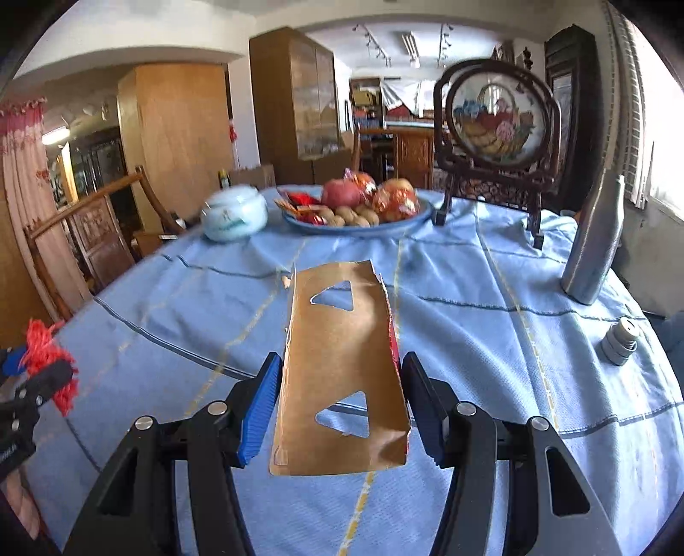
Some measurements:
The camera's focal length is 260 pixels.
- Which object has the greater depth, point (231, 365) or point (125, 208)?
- point (125, 208)
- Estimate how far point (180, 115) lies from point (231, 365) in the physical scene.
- 2265 millimeters
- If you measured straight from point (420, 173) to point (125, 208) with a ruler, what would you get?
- 3622 millimeters
